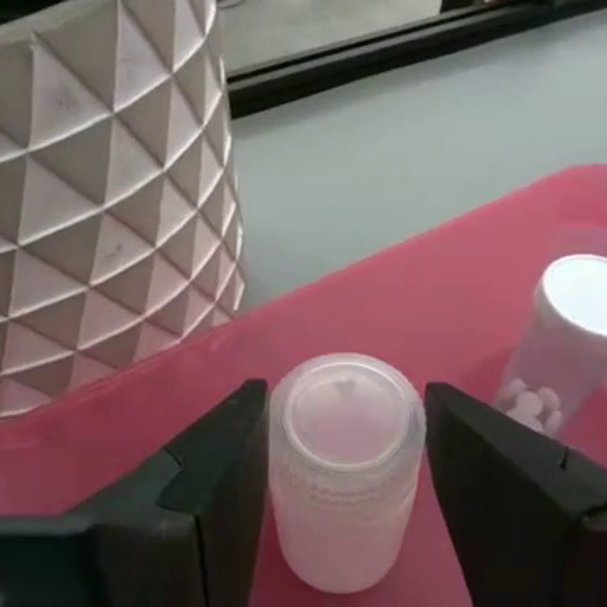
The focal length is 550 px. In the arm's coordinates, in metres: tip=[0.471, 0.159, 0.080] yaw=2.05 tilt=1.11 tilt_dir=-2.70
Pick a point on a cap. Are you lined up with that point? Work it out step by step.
Cap: at (346, 413)
Spot straight below the gripper: (350, 403)
Offset right in the image ≈ -0.001 m
Offset up in the image ≈ -0.002 m
Image right, in the arm's axes = (cos(yaw), sin(yaw)) = (cos(2.05), sin(2.05)) = (-0.461, 0.887)
Image up, in the arm's axes = (-sin(yaw), cos(yaw)) = (-0.887, -0.461)
Move = offset right × image right + offset up × image up = -0.001 × (-0.461, 0.887) + (-0.002) × (-0.887, -0.461) = (0.002, 0.000) m
Goal = tip + move = (0.471, 0.159) + (0.002, 0.000) = (0.473, 0.159) m
Length of the move = √(0.002² + 0.000²) = 0.002 m
Lined up (within 0.02 m)? 0.002 < 0.02, so yes
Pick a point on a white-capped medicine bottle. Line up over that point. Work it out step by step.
White-capped medicine bottle: at (343, 476)
Spot straight below the gripper: (350, 403)
Offset right in the image ≈ -0.003 m
Offset up in the image ≈ -0.014 m
Image right, in the arm's axes = (cos(yaw), sin(yaw)) = (cos(2.05), sin(2.05)) = (-0.461, 0.887)
Image up, in the arm's axes = (-sin(yaw), cos(yaw)) = (-0.887, -0.461)
Move = offset right × image right + offset up × image up = -0.003 × (-0.461, 0.887) + (-0.014) × (-0.887, -0.461) = (0.014, 0.004) m
Goal = tip + move = (0.471, 0.159) + (0.014, 0.004) = (0.485, 0.163) m
Length of the move = √(0.014² + 0.004²) = 0.015 m
Lined up to begin with (within 0.02 m)? 0.015 < 0.02, so yes
